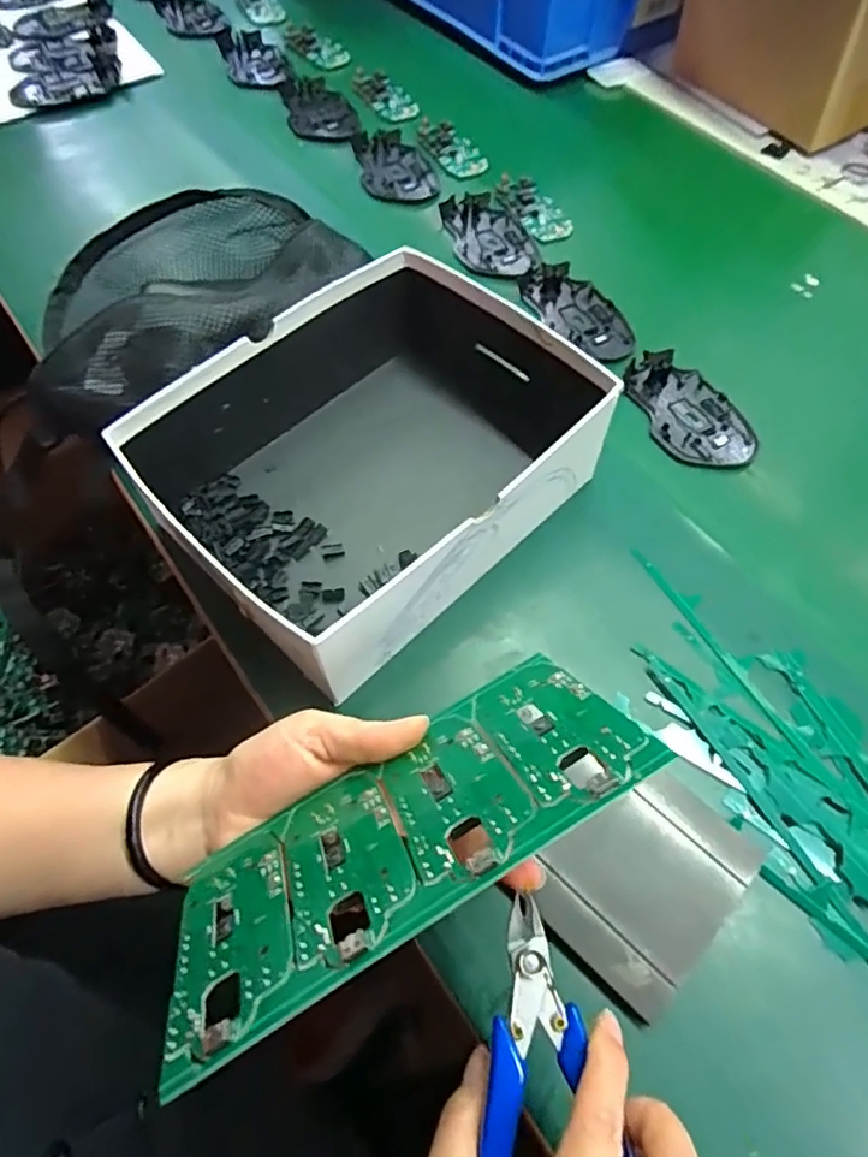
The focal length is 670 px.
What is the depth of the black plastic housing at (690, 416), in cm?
51.3
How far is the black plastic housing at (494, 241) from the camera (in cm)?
62.1
